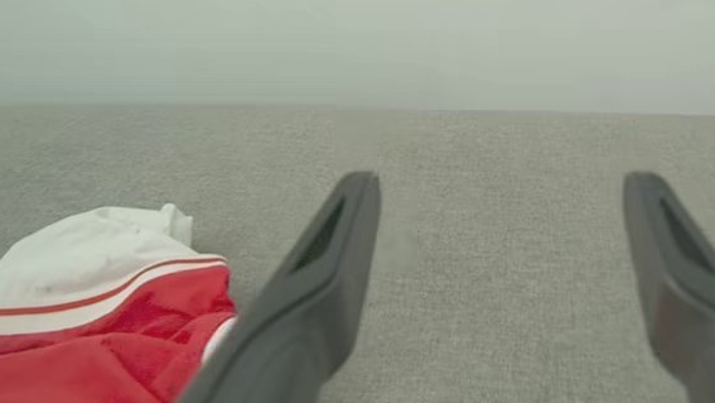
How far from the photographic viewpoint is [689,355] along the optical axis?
74 mm

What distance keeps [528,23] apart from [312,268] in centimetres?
56.6

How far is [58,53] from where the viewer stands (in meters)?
0.763

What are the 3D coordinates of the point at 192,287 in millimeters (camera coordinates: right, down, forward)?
(-70, 37, 296)

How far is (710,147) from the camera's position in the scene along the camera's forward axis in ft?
1.334

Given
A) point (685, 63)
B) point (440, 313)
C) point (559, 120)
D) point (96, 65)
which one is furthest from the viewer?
point (96, 65)

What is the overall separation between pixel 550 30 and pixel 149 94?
1.514 ft

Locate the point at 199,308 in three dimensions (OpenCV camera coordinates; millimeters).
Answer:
(-66, 45, 290)

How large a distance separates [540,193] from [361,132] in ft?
0.525

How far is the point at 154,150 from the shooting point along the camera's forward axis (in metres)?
0.489

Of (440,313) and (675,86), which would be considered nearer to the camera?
(440,313)

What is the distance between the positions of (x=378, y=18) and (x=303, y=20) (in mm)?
81

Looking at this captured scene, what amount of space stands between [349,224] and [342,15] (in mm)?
582

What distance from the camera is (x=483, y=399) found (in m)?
0.269

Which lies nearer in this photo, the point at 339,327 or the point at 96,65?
the point at 339,327

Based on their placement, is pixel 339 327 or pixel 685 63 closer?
pixel 339 327

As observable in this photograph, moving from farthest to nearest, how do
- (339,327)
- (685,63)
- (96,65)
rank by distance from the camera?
1. (96,65)
2. (685,63)
3. (339,327)

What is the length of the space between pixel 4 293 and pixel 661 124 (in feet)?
1.406

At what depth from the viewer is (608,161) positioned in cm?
40.4

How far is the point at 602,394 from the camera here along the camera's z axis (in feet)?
0.853

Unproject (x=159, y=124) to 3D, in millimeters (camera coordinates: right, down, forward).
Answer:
(-155, -64, 538)

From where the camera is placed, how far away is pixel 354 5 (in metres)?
0.634

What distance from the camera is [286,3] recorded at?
65.2 centimetres
